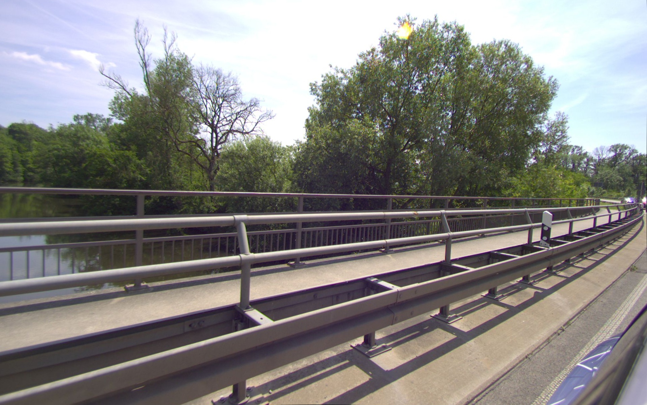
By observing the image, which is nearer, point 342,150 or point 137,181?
point 342,150

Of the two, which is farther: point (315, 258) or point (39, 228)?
point (315, 258)

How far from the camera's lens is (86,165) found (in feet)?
185

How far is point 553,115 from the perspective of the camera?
2185 centimetres

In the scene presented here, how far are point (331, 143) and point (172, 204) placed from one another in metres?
51.2

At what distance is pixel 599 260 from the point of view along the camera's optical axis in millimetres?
7738

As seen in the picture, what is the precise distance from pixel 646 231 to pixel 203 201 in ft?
146

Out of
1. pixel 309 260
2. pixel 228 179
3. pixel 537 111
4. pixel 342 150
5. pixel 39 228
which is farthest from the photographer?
pixel 309 260

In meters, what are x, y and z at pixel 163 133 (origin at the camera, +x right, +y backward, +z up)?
(-20.19, -43.45, 8.14)

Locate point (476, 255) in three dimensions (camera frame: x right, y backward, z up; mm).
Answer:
(3525, -7471, -1214)

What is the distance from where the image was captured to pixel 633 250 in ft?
31.1

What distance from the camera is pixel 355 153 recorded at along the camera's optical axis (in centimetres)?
1678

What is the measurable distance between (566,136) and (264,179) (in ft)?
71.7

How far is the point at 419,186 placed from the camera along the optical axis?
2187 cm

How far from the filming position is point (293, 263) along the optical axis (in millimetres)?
28652

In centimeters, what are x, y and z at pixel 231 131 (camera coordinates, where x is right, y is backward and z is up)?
(-1126, -4291, 826)

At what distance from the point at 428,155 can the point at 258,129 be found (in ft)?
108

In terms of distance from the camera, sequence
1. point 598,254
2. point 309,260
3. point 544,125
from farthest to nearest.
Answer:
1. point 309,260
2. point 544,125
3. point 598,254

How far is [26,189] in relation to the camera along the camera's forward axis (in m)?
3.44

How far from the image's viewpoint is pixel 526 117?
20.1 meters

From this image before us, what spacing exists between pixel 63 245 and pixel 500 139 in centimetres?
2485

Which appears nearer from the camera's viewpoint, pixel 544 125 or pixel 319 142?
pixel 319 142

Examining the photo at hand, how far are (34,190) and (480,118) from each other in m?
21.7
